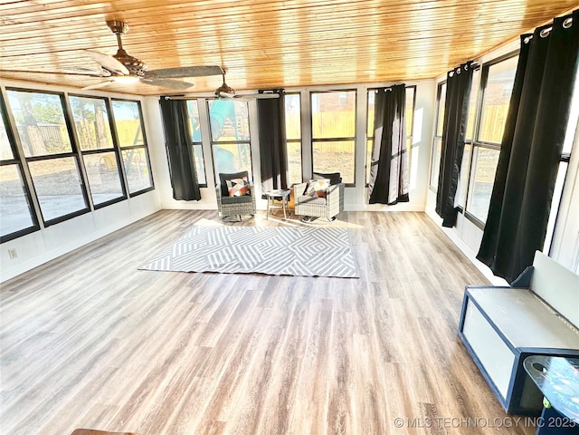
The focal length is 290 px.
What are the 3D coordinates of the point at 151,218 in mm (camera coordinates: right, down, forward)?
(-2827, 28, 5992)

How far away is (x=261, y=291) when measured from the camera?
3.21m

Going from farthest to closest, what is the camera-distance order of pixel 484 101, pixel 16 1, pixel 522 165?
pixel 484 101 → pixel 522 165 → pixel 16 1

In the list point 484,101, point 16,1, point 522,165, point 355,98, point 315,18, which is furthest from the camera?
point 355,98

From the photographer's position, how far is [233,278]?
3.51 metres

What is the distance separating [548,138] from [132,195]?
618 cm

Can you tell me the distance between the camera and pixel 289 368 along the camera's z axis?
2146 mm

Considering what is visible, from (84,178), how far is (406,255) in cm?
510

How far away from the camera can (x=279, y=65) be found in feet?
11.8

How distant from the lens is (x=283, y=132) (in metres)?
5.74

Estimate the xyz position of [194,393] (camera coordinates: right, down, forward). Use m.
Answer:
(-0.63, 1.18, 1.96)

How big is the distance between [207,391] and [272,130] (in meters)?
4.72

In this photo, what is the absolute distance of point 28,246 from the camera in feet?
12.7

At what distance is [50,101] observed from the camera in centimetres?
428

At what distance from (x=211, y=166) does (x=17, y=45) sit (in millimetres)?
3925

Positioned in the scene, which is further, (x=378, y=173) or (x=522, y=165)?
(x=378, y=173)

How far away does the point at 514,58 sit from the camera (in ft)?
9.62

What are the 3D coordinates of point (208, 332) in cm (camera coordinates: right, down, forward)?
(-71, 101, 258)

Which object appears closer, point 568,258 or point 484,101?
point 568,258

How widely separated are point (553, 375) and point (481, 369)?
2.09ft

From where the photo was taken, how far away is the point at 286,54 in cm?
304

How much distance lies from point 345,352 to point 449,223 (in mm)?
2876

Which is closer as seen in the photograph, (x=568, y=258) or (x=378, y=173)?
(x=568, y=258)
